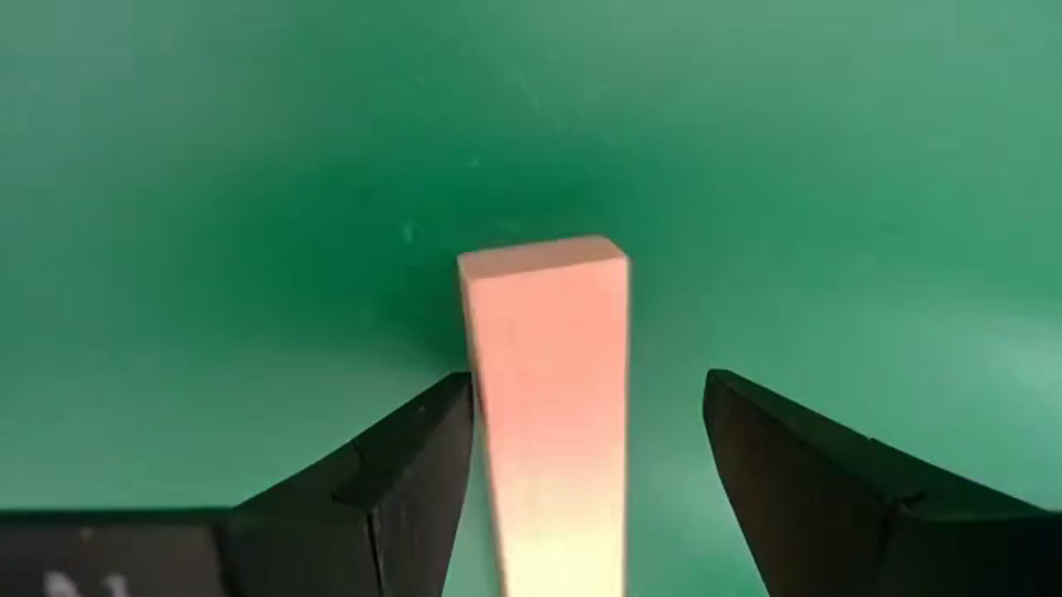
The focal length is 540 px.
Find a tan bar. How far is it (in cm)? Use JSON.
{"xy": [543, 289], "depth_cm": 9.0}
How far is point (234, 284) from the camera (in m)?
0.093
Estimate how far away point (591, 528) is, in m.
0.116
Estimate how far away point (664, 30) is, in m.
0.091
